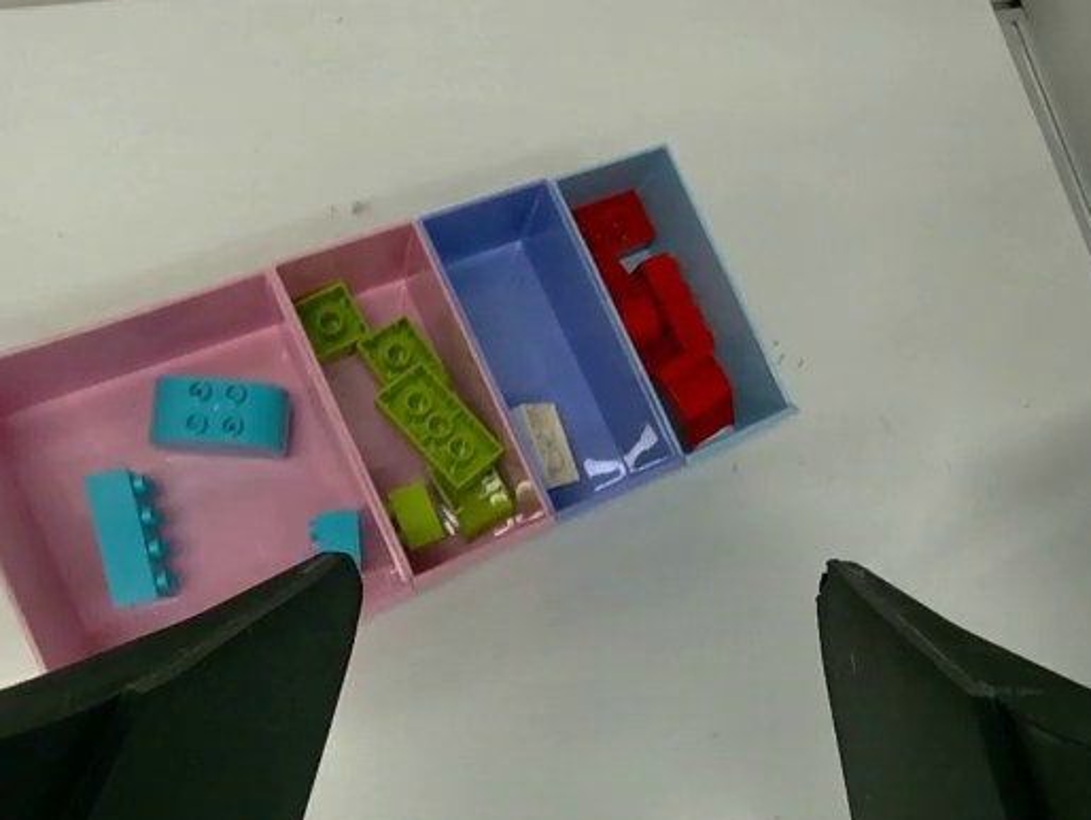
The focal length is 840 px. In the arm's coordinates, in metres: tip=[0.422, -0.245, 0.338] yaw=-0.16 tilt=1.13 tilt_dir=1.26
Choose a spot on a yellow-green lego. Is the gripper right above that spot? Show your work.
Yellow-green lego: pixel (457, 445)
Going straight down, the gripper lands at: (422, 639)
Error right in the picture ≈ 0.008 m
Error up in the picture ≈ 0.099 m
Picture right, in the arm's axes = (cos(yaw), sin(yaw)) = (cos(-0.16), sin(-0.16)) = (0.987, -0.159)
Picture up, in the arm's axes = (-sin(yaw), cos(yaw)) = (0.159, 0.987)
Move = error right × picture right + error up × picture up = 0.008 × (0.987, -0.159) + 0.099 × (0.159, 0.987) = (0.024, 0.096) m
Target = tip + move = (0.422, -0.245) + (0.024, 0.096) = (0.446, -0.149) m
Length of the move = √(0.024² + 0.096²) = 0.099 m
Lined up (within 0.02 m)? 0.099 ≥ 0.02, so no
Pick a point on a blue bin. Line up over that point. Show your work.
Blue bin: pixel (510, 251)
Going straight down, the gripper lands at: (422, 639)
Error right in the picture ≈ 0.037 m
Error up in the picture ≈ 0.228 m
Picture right, in the arm's axes = (cos(yaw), sin(yaw)) = (cos(-0.16), sin(-0.16)) = (0.987, -0.159)
Picture up, in the arm's axes = (-sin(yaw), cos(yaw)) = (0.159, 0.987)
Move = error right × picture right + error up × picture up = 0.037 × (0.987, -0.159) + 0.228 × (0.159, 0.987) = (0.073, 0.219) m
Target = tip + move = (0.422, -0.245) + (0.073, 0.219) = (0.495, -0.026) m
Length of the move = √(0.073² + 0.219²) = 0.231 m
Lined up before moving (within 0.02 m)? 0.231 ≥ 0.02, so no
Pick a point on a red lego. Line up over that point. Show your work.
Red lego: pixel (614, 221)
Going straight down, the gripper lands at: (422, 639)
Error right in the picture ≈ 0.094 m
Error up in the picture ≈ 0.244 m
Picture right, in the arm's axes = (cos(yaw), sin(yaw)) = (cos(-0.16), sin(-0.16)) = (0.987, -0.159)
Picture up, in the arm's axes = (-sin(yaw), cos(yaw)) = (0.159, 0.987)
Move = error right × picture right + error up × picture up = 0.094 × (0.987, -0.159) + 0.244 × (0.159, 0.987) = (0.132, 0.226) m
Target = tip + move = (0.422, -0.245) + (0.132, 0.226) = (0.554, -0.019) m
Length of the move = √(0.132² + 0.226²) = 0.262 m
Lined up before moving (within 0.02 m)? 0.262 ≥ 0.02, so no
